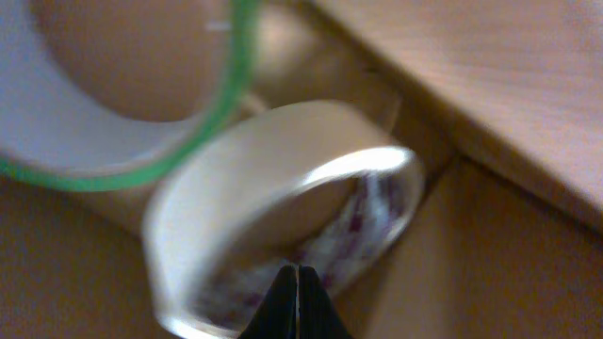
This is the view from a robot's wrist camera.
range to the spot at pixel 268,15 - 11.5 centimetres
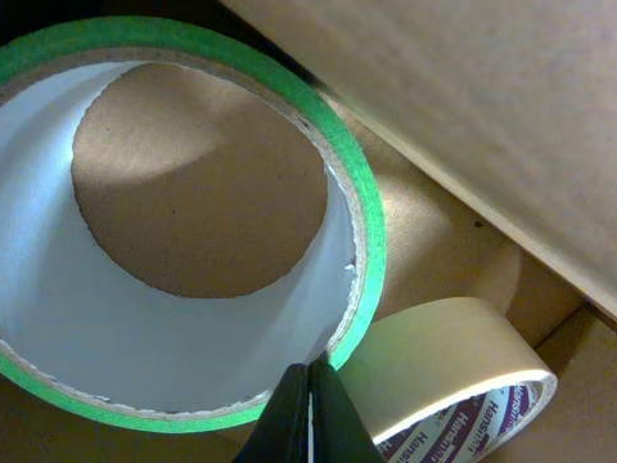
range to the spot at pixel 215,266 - 14.0 centimetres
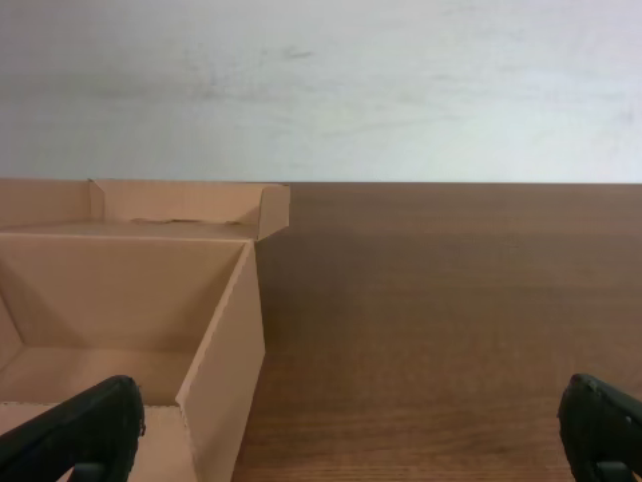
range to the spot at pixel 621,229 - 49.6 centimetres
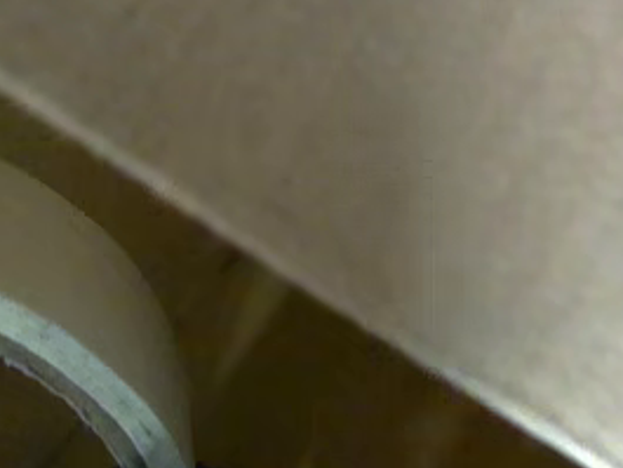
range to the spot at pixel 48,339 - 7.6 centimetres
